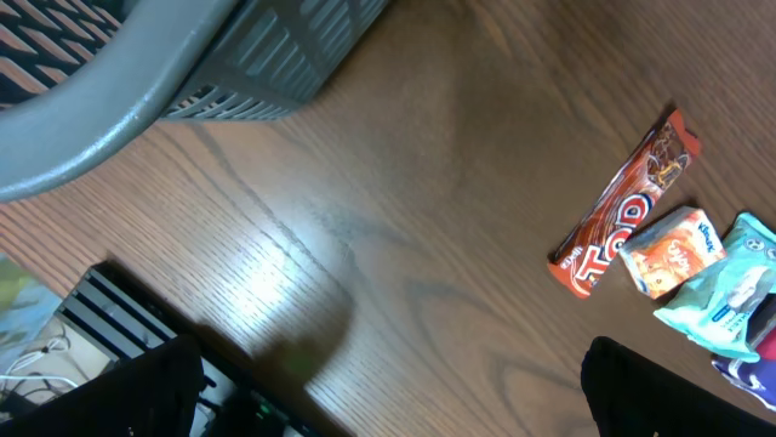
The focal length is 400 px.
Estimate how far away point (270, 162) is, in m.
0.362
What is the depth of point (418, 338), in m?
0.382
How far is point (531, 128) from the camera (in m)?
0.356
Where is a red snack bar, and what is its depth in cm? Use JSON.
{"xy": [667, 151], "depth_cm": 33.4}
